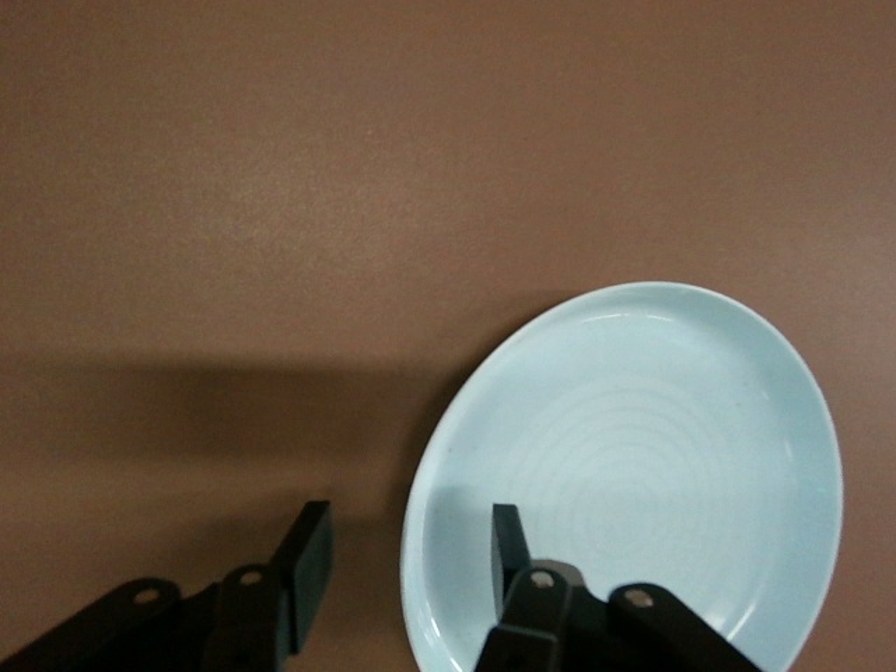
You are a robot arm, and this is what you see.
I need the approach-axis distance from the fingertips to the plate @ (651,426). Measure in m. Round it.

0.05 meters

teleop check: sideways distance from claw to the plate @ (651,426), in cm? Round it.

9 centimeters right

